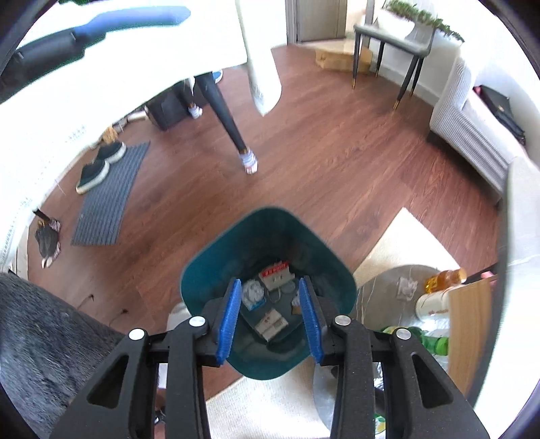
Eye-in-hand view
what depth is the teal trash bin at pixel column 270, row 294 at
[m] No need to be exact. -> Roughly 0.53 m
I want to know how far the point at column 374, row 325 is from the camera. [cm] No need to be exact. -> Roughly 37 cm
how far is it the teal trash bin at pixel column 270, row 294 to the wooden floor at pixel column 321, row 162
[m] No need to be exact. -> Roughly 0.50 m
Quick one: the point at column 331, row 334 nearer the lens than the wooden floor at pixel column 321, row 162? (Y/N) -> Y
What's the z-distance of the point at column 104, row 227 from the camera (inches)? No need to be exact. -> Roughly 27 in
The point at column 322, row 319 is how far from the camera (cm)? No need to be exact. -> Roughly 8 cm
